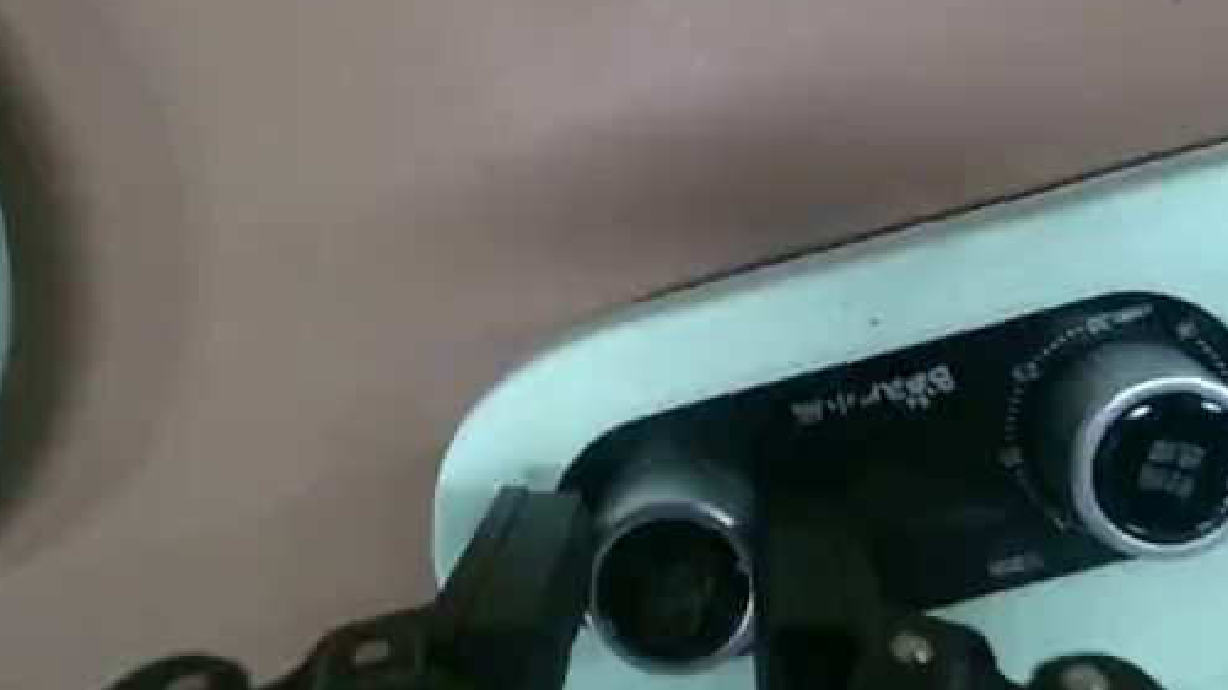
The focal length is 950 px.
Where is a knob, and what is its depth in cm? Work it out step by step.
Position in the image: (1148, 450)
Endpoints: (1083, 524), (1210, 372)
Apparent span = √((1210 - 1083)² + (524 - 372)²) = 198 px
Real span ≈ 3.2 cm
Distance = focal length · real span / apparent span = 950 · 3.2 / 198 = 15.4 cm
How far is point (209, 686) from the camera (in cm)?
9.3
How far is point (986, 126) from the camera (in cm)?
22.3
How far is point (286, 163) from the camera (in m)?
0.227
